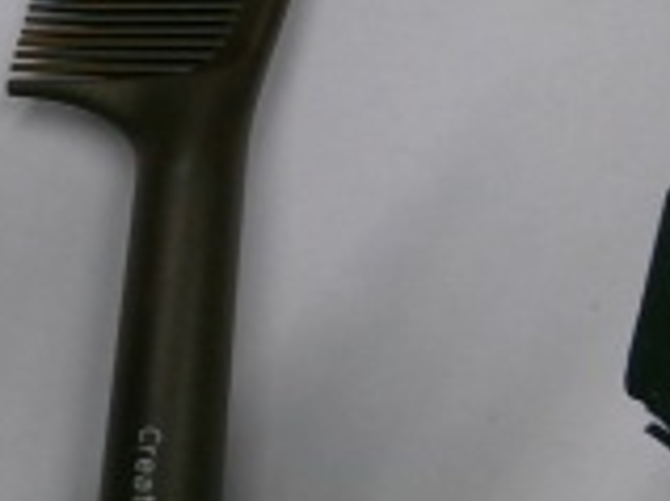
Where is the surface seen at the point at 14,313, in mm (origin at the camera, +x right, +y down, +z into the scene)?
(-55, 11, 152)

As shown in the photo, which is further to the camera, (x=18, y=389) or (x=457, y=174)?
(x=457, y=174)

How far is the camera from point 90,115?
16.4cm

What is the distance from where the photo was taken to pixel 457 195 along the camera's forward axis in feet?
0.551

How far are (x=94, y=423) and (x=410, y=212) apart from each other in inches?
2.57

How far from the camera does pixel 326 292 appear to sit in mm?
160

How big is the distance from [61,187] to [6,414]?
41 mm

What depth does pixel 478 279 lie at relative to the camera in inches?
6.46

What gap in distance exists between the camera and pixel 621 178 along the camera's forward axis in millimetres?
172

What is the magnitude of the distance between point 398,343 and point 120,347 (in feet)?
0.153

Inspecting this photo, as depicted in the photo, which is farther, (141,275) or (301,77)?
(301,77)

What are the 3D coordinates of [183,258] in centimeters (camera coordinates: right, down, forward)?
(-2.5, 0.1, 14.7)

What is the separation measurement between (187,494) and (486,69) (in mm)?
93

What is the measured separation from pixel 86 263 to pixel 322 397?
0.151 ft

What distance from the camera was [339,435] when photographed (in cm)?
15.4

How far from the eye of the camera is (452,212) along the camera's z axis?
0.167 metres

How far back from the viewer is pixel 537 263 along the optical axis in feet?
0.546

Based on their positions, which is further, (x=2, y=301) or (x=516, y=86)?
(x=516, y=86)

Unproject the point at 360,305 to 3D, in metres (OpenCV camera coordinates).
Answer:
(0.003, 0.009, 0.160)

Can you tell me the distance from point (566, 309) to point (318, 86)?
0.057m

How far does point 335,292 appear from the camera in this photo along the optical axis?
0.160 m
